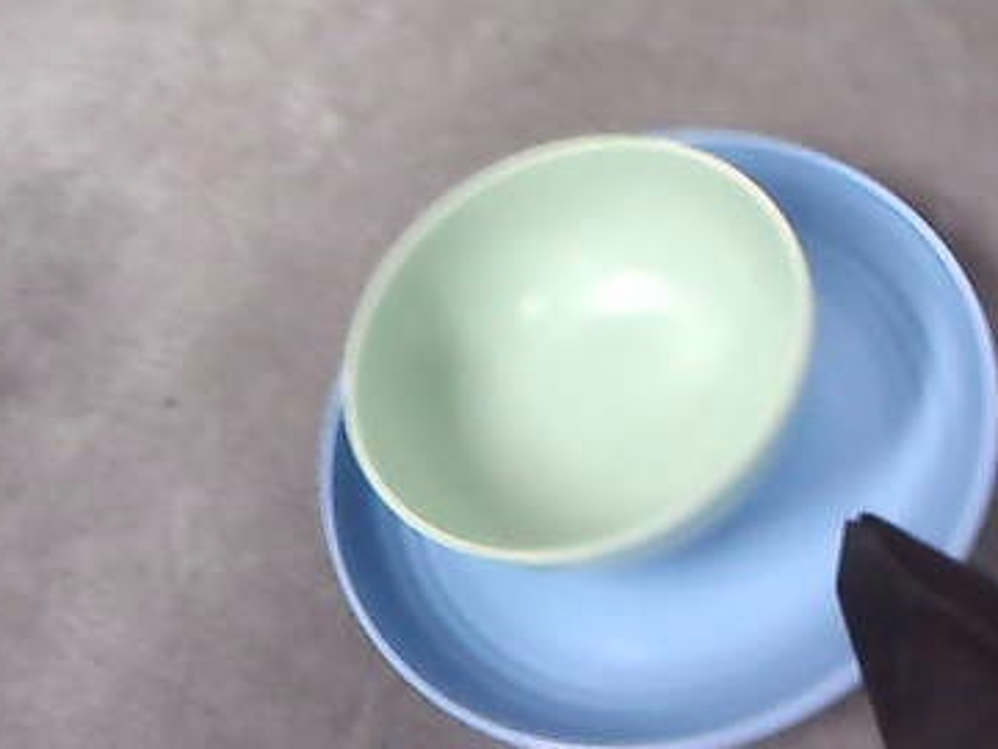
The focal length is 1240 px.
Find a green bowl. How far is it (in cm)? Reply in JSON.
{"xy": [576, 360], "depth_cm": 40.6}
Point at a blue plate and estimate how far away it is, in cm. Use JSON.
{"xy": [706, 648], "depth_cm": 34.1}
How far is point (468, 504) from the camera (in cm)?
36.6
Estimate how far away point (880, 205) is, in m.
0.364
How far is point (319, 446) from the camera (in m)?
0.440
